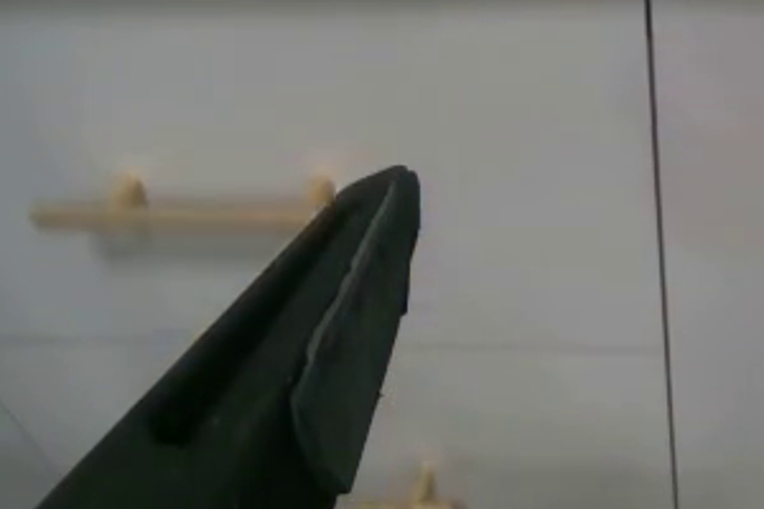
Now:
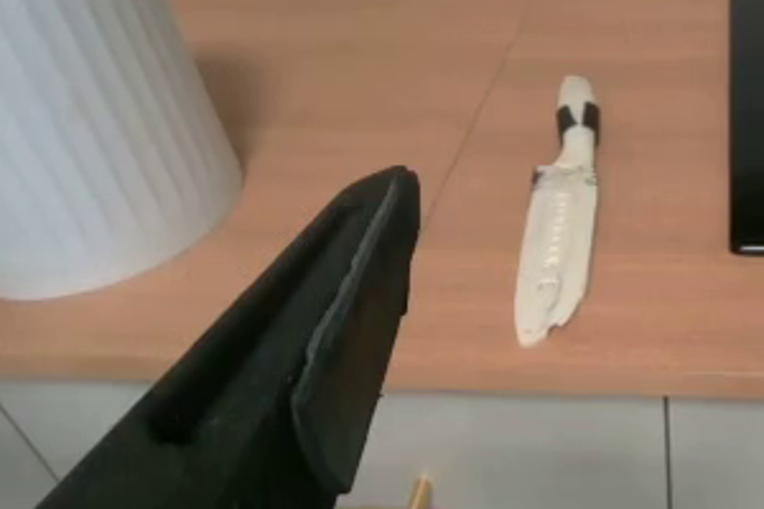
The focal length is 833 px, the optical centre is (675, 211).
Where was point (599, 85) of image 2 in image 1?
out of view
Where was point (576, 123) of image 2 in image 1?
out of view
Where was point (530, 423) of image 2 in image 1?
[457, 53]
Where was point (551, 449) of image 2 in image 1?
[490, 109]
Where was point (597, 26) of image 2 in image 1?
out of view
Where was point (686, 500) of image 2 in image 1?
[684, 211]
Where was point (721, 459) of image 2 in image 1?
[733, 124]
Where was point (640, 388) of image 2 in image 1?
out of view
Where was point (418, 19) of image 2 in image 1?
out of view
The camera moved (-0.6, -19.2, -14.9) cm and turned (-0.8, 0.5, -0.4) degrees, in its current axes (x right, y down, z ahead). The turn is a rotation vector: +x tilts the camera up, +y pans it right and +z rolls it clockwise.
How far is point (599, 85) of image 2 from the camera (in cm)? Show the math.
In image 1: out of view, so can't triangulate
Estimated depth ~ 64.9 cm
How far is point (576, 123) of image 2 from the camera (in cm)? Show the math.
In image 1: out of view, so can't triangulate
Estimated depth ~ 57.1 cm
